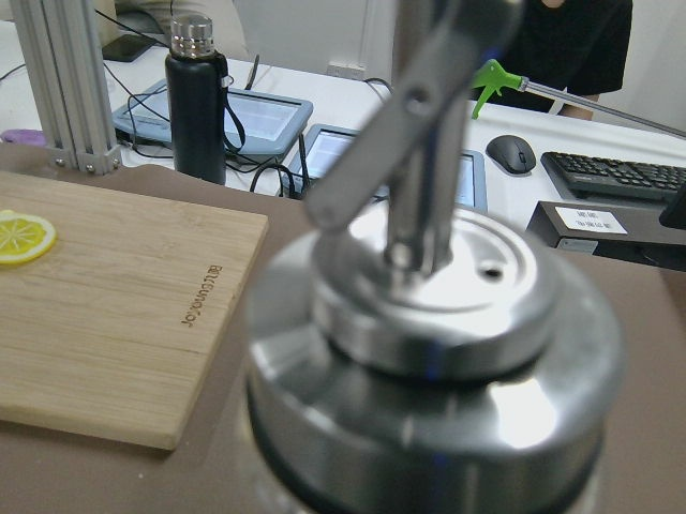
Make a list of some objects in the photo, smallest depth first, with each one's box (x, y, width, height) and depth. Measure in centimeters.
- wooden cutting board: [0, 171, 267, 278]; 34.6 cm
- yellow lemon slice: [0, 210, 57, 54]; 39.8 cm
- black water bottle: [165, 15, 61, 170]; 59.4 cm
- black box: [526, 201, 160, 70]; 61.6 cm
- purple object: [0, 130, 46, 17]; 66.5 cm
- blue tablet: [281, 124, 207, 88]; 80.4 cm
- black keyboard: [540, 152, 146, 50]; 83.0 cm
- blue tablet: [113, 79, 200, 82]; 83.6 cm
- black computer mouse: [486, 135, 50, 40]; 87.2 cm
- green grabber tool: [472, 59, 214, 79]; 98.8 cm
- black smartphone: [102, 34, 53, 28]; 112.5 cm

